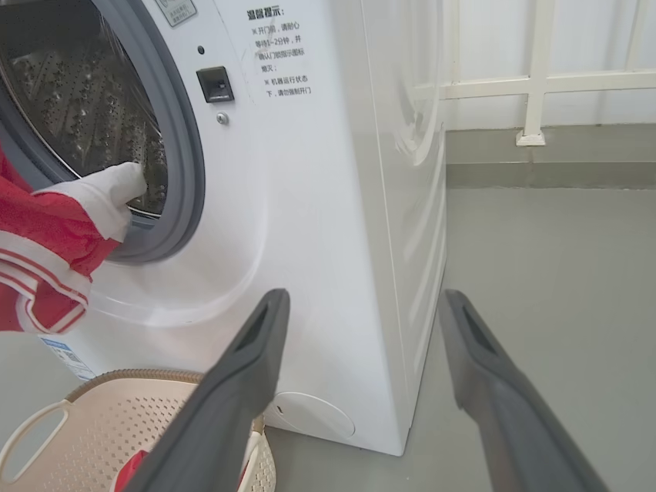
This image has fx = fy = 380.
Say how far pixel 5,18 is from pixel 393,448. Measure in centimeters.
Somewhere around 62.6 cm.
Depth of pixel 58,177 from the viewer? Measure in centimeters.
Roughly 44.7 cm.
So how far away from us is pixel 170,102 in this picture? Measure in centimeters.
Around 26.4 cm.
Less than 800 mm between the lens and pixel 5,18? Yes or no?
yes
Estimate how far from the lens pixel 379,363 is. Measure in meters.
I'd say 0.329 m.
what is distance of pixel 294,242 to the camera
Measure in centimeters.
Close to 28.0 cm.
